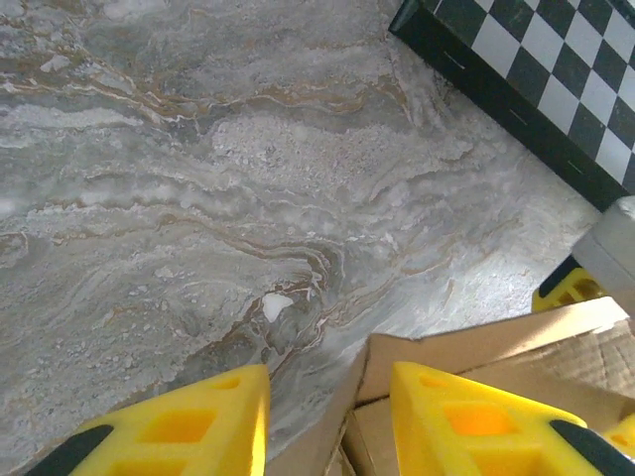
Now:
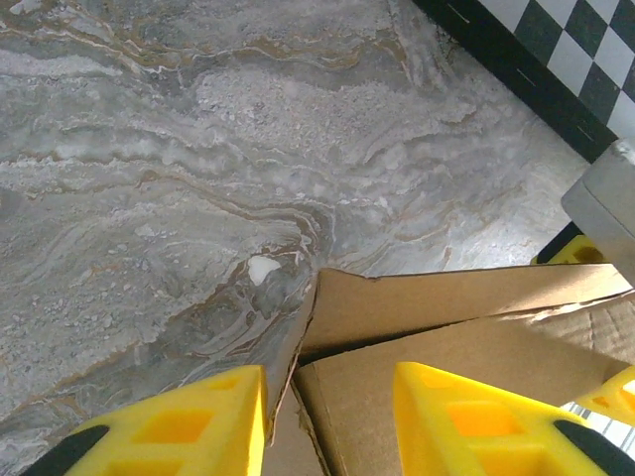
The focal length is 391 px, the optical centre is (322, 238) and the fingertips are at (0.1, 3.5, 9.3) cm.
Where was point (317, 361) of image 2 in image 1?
[356, 410]
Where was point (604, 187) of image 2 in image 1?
[611, 240]
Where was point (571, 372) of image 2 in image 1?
[587, 409]
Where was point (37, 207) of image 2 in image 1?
[62, 253]
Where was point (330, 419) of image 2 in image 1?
[374, 468]
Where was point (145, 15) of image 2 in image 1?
[164, 68]
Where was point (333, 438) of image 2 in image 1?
out of view
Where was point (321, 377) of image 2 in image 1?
[362, 426]
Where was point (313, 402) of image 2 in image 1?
[355, 452]
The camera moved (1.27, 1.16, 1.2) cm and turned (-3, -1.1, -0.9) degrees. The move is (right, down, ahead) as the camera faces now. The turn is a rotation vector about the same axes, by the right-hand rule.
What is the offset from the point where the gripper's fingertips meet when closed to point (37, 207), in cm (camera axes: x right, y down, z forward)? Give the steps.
Same point in image 1: (62, 253)
Lens distortion: small
Without the rotation = (62, 253) rotated by (3, 1.1, 0.9) degrees = (73, 228)
Disparity in x = 73 − 37 = 36 px
Pixels from centre = 73 − 322 = -249 px
Depth = (focal length × move right − pixels from centre × move ahead) ÷ disparity = (391 × 1.27 − (-249) × 1.2) ÷ 36 = (496.57 − (-298.8)) ÷ 36 = 795.37 ÷ 36 = 22.1 cm
Right of the camera ≈ -16.4 cm
Down from the camera ≈ -1.8 cm
From the fingertips = (right, down, depth) − fingertips = (-16.4, -1.8, 22.1) − (0.1, 3.5, 9.3) = (-16.5, -5.3, 12.8) cm
Between the fingers? no
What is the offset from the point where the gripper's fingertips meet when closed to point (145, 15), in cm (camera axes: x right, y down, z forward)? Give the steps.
Same point in image 1: (164, 68)
Lens distortion: small
Without the rotation = (164, 68) rotated by (3, 1.1, 0.9) degrees = (172, 42)
Disparity in x = 172 − 145 = 27 px
Pixels from centre = 172 − 322 = -150 px
Depth = (focal length × move right − pixels from centre × move ahead) ÷ disparity = (391 × 1.27 − (-150) × 1.2) ÷ 27 = (496.57 − (-180)) ÷ 27 = 676.57 ÷ 27 = 25.1 cm
Right of the camera ≈ -11.5 cm
Down from the camera ≈ -14.6 cm
From the fingertips = (right, down, depth) − fingertips = (-11.5, -14.6, 25.1) − (0.1, 3.5, 9.3) = (-11.6, -18.1, 15.8) cm
Between the fingers? no
